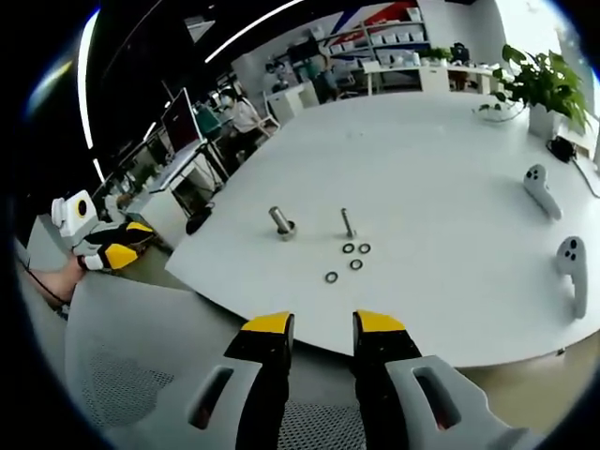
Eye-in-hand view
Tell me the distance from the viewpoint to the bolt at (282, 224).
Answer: I'd estimate 340mm.
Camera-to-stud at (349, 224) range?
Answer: Depth: 291mm.
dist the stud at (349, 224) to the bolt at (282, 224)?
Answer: approx 117mm
